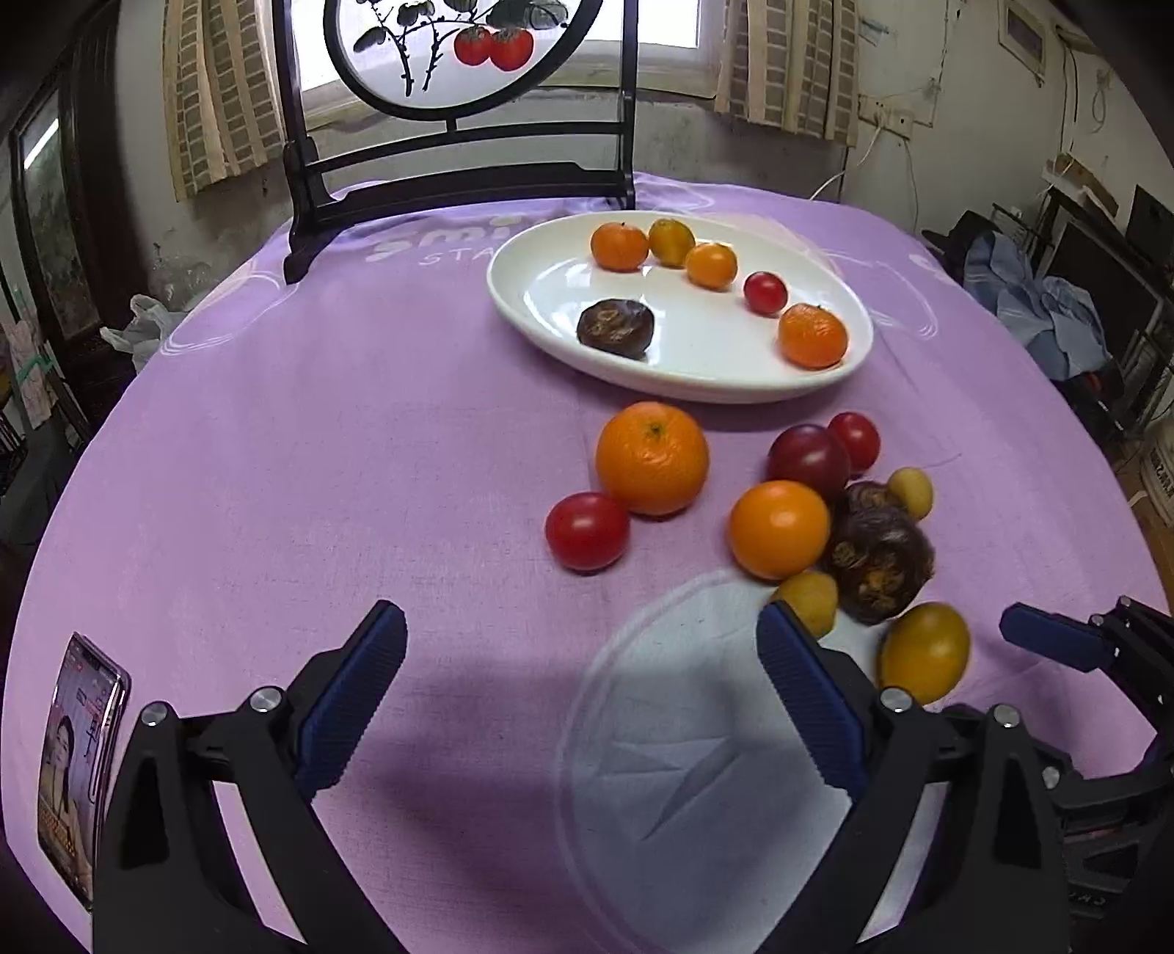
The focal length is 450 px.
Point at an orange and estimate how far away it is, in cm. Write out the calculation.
Location: (650, 452)
Edges: (596, 447), (707, 470)
Apparent span = √((707 − 596)² + (470 − 447)²) = 113 px
Physical span ≈ 4.3 cm
Depth = focal length × physical span ÷ apparent span = 450 × 4.3 ÷ 113 = 17.1 cm
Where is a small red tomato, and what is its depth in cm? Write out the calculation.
Location: (588, 528)
Edges: (551, 549), (627, 511)
Apparent span = √((627 − 551)² + (549 − 511)²) = 85 px
Physical span ≈ 3.0 cm
Depth = focal length × physical span ÷ apparent span = 450 × 3.0 ÷ 85 = 15.9 cm
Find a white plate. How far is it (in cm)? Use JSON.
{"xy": [711, 349], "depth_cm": 25.2}
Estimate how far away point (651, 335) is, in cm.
23.2
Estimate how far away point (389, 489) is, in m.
0.192
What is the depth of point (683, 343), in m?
0.254
